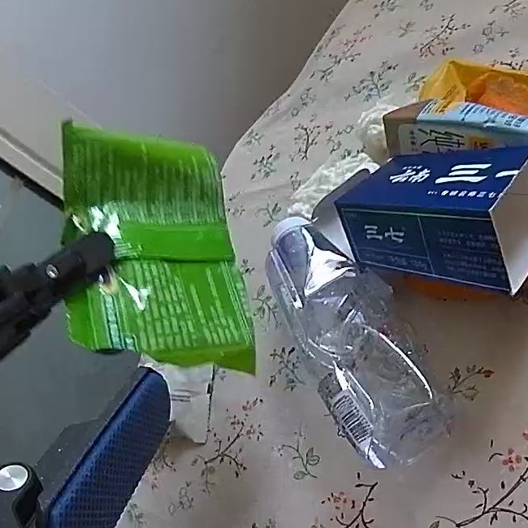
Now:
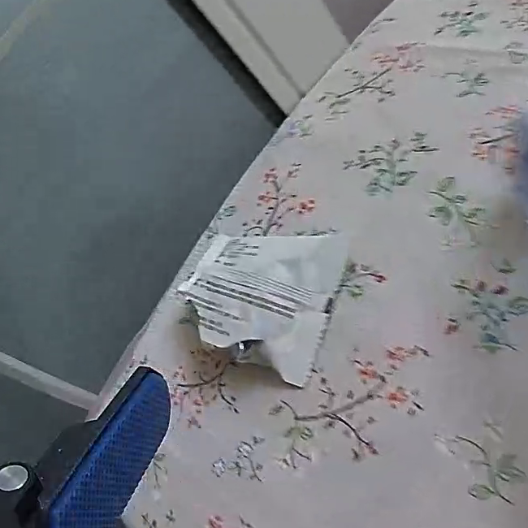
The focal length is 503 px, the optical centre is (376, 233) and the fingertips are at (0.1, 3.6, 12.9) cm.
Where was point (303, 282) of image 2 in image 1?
[191, 378]
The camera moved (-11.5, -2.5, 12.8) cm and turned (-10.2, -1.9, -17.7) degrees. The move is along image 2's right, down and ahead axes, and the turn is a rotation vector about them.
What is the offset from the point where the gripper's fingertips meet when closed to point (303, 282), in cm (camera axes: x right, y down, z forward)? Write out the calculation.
Same point in image 1: (191, 378)
Lens distortion: too large to triangulate
Estimated depth ≈ 25.8 cm
Right of the camera = (x - centre x) × depth / focal length = (303 - 376) × 25.8 / 503 = -3.7 cm
Down from the camera = (y - centre y) × depth / focal length = (282 - 233) × 25.8 / 503 = 2.5 cm
Offset = (right, down, depth) - fingertips = (-3.7, 2.5, 25.8) - (0.1, 3.6, 12.9) = (-3.8, -1.1, 12.9) cm
Between the fingers? no
